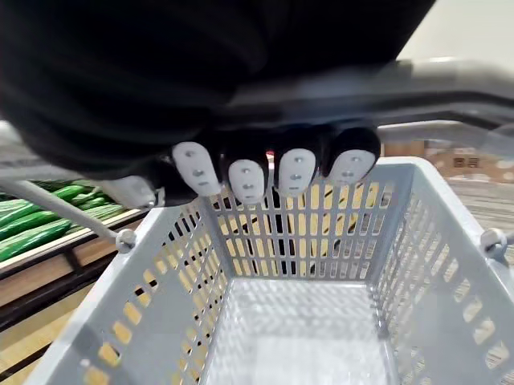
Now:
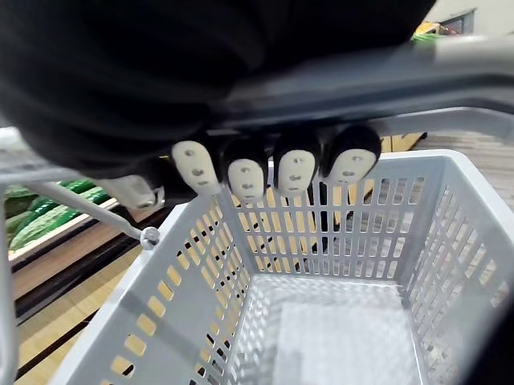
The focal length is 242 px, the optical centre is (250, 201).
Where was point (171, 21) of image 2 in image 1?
on the gripper
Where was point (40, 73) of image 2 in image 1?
on the gripper
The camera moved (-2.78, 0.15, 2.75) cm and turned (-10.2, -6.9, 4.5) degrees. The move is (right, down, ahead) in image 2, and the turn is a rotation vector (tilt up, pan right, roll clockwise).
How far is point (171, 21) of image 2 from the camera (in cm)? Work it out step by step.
Same point in image 1: it moves with the camera, so can't triangulate
Depth by eye: about 4.4 cm
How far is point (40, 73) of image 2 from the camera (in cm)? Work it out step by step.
Same point in image 1: it moves with the camera, so can't triangulate
Depth by eye: about 4.6 cm
